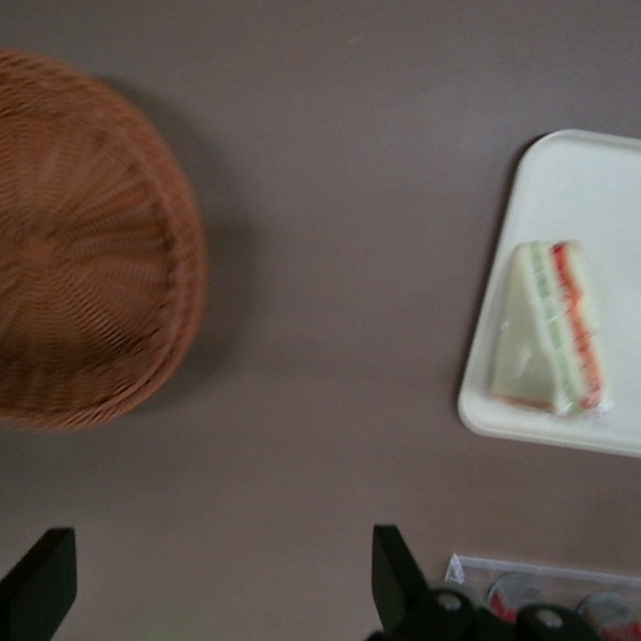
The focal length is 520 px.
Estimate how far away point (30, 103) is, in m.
0.396
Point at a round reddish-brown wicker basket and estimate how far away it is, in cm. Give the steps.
Pixel: (36, 263)
Opposite edges: (36, 56), (36, 426)
Size in pixels = 426 − 56 = 370 px
True size ≈ 28.9 cm
Depth = focal length × true size ÷ size in pixels = 520 × 28.9 ÷ 370 = 40.6 cm
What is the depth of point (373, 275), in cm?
45.2
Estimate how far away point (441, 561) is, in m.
0.537
